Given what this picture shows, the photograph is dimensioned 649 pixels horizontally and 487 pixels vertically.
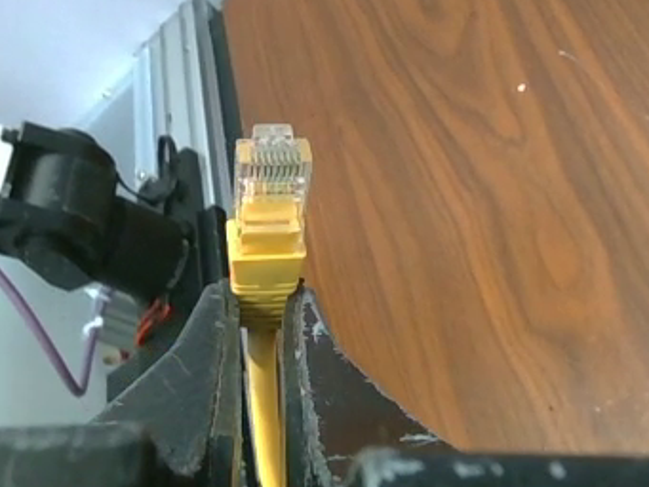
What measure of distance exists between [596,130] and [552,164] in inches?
0.99

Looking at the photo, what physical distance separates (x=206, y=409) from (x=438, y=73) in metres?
0.39

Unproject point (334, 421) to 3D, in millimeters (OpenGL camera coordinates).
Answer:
(1, -19, -81)

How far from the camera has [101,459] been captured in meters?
0.03

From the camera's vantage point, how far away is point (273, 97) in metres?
0.55

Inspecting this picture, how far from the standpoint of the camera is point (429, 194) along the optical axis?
413 mm

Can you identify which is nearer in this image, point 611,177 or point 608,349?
point 608,349

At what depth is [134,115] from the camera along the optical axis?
2.294 feet

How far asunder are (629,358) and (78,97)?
0.64 m

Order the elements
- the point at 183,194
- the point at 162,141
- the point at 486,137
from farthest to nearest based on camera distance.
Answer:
the point at 162,141
the point at 183,194
the point at 486,137

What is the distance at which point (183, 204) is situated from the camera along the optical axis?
1.840 ft

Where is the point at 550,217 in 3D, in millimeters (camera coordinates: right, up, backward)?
(105, 12, -357)

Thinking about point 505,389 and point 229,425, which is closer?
point 229,425

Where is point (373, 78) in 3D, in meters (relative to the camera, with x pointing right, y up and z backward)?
(0.031, 0.106, -0.483)

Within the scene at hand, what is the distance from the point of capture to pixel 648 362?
0.996ft

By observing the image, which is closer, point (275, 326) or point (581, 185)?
point (275, 326)

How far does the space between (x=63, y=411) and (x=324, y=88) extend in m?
0.32

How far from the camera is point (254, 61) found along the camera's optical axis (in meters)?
0.59

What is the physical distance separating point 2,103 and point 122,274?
14.79 inches

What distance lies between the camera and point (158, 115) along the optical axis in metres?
0.66

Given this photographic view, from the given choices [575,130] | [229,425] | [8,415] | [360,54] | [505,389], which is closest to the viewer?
[229,425]

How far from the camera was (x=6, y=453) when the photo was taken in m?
0.03
